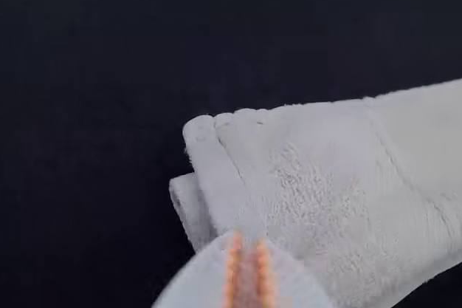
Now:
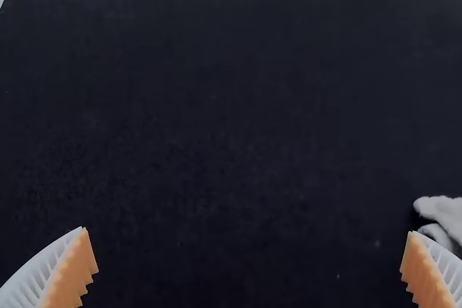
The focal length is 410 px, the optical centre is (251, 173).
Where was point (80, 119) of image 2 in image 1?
out of view
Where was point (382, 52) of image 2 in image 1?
out of view
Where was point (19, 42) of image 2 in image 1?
out of view
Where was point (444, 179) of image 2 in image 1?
[400, 64]
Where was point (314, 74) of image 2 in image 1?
out of view
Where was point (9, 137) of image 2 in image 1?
out of view
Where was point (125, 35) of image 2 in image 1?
out of view
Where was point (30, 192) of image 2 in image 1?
out of view
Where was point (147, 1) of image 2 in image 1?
out of view
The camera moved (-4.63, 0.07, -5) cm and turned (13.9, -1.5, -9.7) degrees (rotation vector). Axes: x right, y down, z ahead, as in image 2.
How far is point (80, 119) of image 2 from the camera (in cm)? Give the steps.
Same point in image 1: out of view, so can't triangulate
Depth by eye ≈ 24.8 cm
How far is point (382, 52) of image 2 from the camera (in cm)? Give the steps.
Same point in image 1: out of view, so can't triangulate
Depth by eye ≈ 36.5 cm
